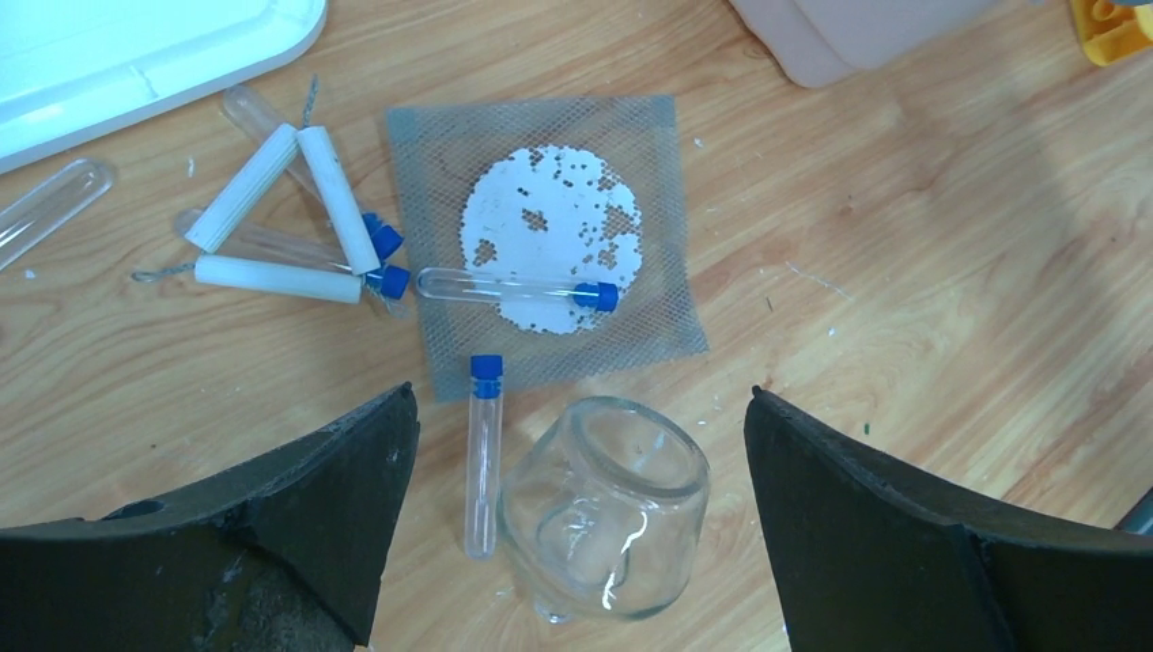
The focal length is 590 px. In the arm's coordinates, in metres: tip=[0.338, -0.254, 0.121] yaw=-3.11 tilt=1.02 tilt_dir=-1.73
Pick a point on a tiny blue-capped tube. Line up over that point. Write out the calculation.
Tiny blue-capped tube: pixel (486, 401)
Going straight down, the gripper lands at: (509, 395)
Error right in the picture ≈ -0.011 m
Error up in the picture ≈ -0.003 m
Picture right, in the arm's axes = (cos(yaw), sin(yaw)) = (cos(-3.11), sin(-3.11)) = (-1.000, -0.032)
Picture up, in the arm's axes = (-sin(yaw), cos(yaw)) = (0.032, -1.000)
Move = error right × picture right + error up × picture up = -0.011 × (-1.000, -0.032) + (-0.003) × (0.032, -1.000) = (0.011, 0.003) m
New position = tip + move = (0.338, -0.254) + (0.011, 0.003) = (0.349, -0.251) m
Distance to move = √(0.011² + 0.003²) = 0.011 m
Lined up before moving (within 0.02 m)? 0.011 < 0.02, so yes
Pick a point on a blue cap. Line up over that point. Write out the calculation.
Blue cap: pixel (607, 291)
Going straight down, the gripper lands at: (509, 395)
Error right in the picture ≈ 0.040 m
Error up in the picture ≈ 0.046 m
Picture right, in the arm's axes = (cos(yaw), sin(yaw)) = (cos(-3.11), sin(-3.11)) = (-1.000, -0.032)
Picture up, in the arm's axes = (-sin(yaw), cos(yaw)) = (0.032, -1.000)
Move = error right × picture right + error up × picture up = 0.040 × (-1.000, -0.032) + 0.046 × (0.032, -1.000) = (-0.039, -0.047) m
New position = tip + move = (0.338, -0.254) + (-0.039, -0.047) = (0.299, -0.301) m
Distance to move = √((-0.039)² + (-0.047)²) = 0.061 m
Lined up before moving (within 0.02 m)? 0.061 ≥ 0.02, so no
